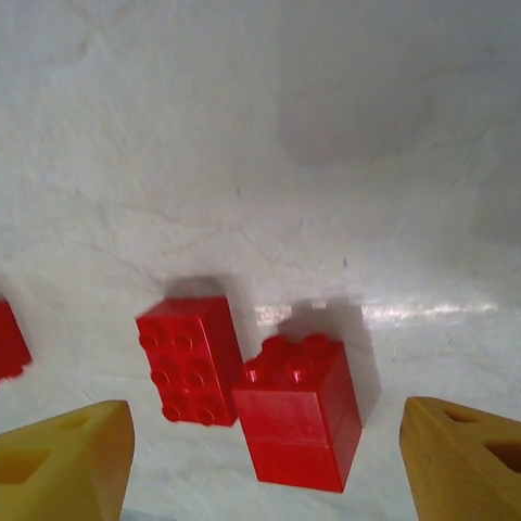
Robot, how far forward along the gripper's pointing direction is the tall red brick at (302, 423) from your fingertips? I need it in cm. 2.9cm.
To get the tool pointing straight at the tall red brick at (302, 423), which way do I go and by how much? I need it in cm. The move is 1.2cm to the right and 3.2cm down.
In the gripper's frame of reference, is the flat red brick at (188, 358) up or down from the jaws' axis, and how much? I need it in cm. The up/down offset of the flat red brick at (188, 358) from the tool axis, in gripper coordinates, is 3.1cm down.
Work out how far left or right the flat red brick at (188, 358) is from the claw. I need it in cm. I'd say 2.8cm to the left.
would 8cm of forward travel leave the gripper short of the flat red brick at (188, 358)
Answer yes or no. no
